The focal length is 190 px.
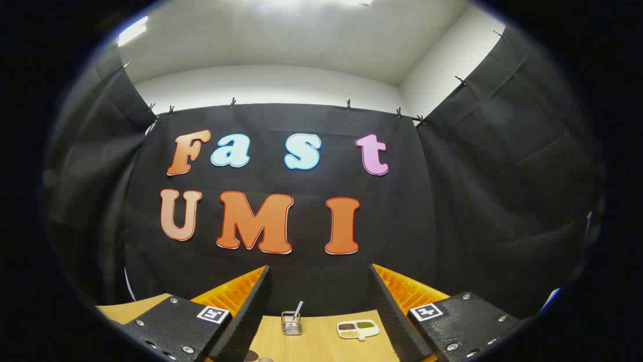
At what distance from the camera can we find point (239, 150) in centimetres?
91.7

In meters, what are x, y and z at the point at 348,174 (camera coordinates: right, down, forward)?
(0.130, -0.036, 0.912)

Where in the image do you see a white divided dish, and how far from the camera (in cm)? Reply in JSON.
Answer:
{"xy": [358, 328], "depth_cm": 50.3}

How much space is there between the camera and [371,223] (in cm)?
82.2

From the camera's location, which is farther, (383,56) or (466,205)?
(383,56)

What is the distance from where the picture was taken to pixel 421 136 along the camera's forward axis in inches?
44.80

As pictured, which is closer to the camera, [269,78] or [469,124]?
[469,124]

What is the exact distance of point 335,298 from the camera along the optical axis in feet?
2.200

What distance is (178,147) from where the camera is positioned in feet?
2.994

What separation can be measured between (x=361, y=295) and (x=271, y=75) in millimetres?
2450

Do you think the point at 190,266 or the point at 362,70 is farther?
the point at 362,70

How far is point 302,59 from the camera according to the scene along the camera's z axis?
1872mm

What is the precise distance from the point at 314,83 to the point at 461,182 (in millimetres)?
1846

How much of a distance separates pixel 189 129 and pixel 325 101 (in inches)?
51.76

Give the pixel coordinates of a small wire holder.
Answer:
(291, 324)

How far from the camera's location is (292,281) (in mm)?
683

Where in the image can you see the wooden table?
(325,349)

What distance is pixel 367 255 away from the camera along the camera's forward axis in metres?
0.759

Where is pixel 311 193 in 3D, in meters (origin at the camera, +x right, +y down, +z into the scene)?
(-0.043, 0.062, 0.849)

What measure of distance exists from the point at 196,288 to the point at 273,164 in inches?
32.22
